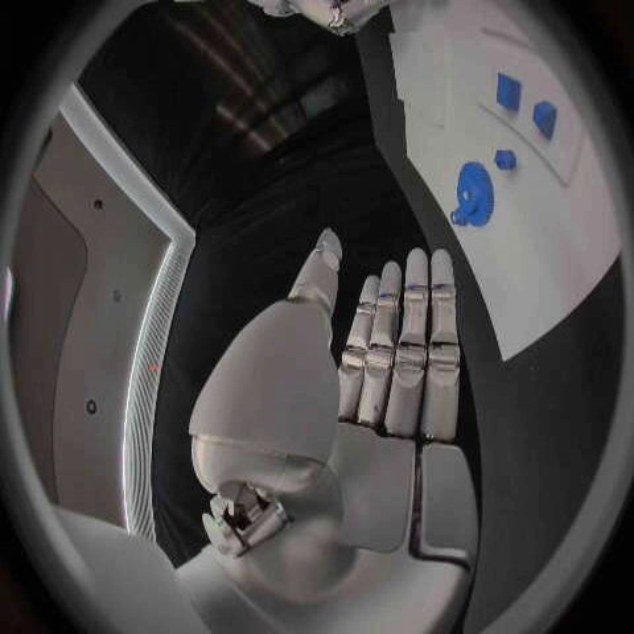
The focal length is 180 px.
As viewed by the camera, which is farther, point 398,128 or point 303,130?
point 303,130

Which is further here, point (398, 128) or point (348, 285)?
point (348, 285)

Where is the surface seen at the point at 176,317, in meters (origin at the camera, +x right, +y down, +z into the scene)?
(-1.258, 0.010, 1.274)

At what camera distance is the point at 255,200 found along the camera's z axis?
110.4cm

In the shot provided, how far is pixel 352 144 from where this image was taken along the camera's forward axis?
32.02 inches

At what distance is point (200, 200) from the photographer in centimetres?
122.4

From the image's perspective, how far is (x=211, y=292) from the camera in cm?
106.3

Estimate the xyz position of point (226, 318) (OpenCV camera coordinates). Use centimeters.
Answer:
(-51.7, 1.2, 91.5)

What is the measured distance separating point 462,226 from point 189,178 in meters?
1.728

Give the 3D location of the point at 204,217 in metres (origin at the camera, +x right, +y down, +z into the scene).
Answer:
(-1.077, -0.740, 1.367)

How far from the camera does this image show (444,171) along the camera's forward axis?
0.613 feet

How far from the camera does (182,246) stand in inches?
54.62

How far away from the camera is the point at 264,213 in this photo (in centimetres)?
99.8

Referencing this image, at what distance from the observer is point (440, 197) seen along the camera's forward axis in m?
0.226

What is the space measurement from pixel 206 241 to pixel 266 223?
79.2 centimetres

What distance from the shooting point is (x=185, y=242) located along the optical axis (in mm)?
1409

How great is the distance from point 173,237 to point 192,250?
0.722ft

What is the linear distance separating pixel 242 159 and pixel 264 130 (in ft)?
0.802

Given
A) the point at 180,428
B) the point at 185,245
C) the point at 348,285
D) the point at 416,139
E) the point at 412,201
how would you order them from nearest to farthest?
the point at 416,139 < the point at 412,201 < the point at 348,285 < the point at 180,428 < the point at 185,245

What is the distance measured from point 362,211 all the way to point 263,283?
526 mm

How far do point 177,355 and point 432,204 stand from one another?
1614 millimetres

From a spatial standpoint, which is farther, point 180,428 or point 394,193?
point 180,428

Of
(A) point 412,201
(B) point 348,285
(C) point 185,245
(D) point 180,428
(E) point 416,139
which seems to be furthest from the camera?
(C) point 185,245
